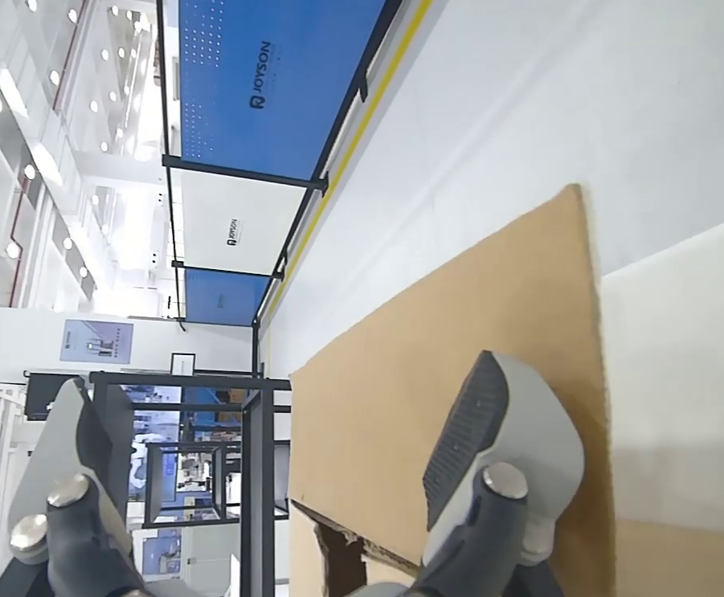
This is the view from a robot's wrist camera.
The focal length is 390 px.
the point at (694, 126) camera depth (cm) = 85
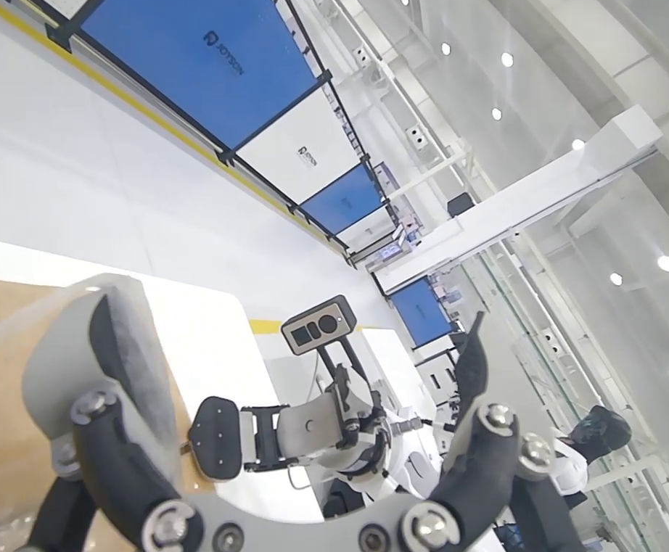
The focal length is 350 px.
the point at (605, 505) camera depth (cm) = 544
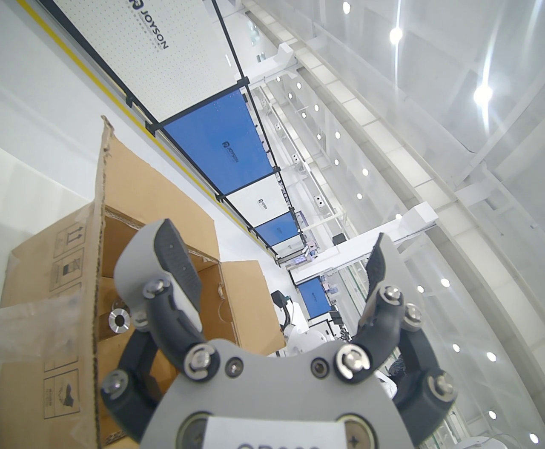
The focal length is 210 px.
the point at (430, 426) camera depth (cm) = 5
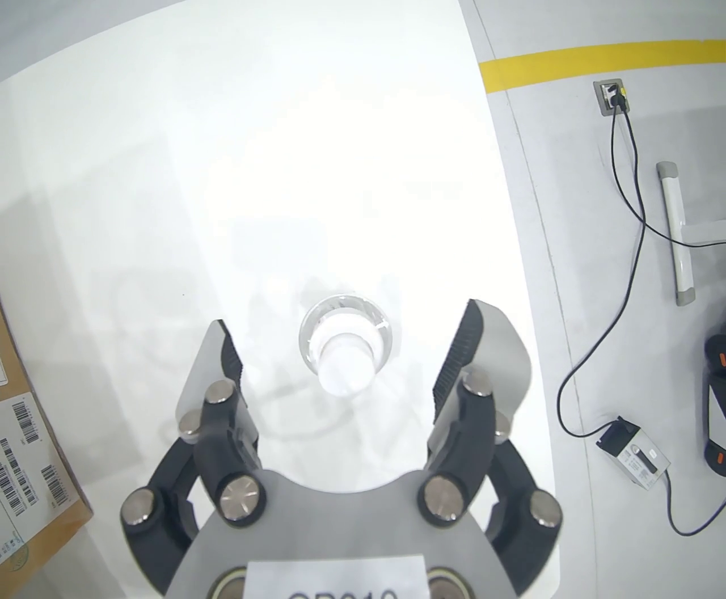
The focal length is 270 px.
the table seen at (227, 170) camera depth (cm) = 19
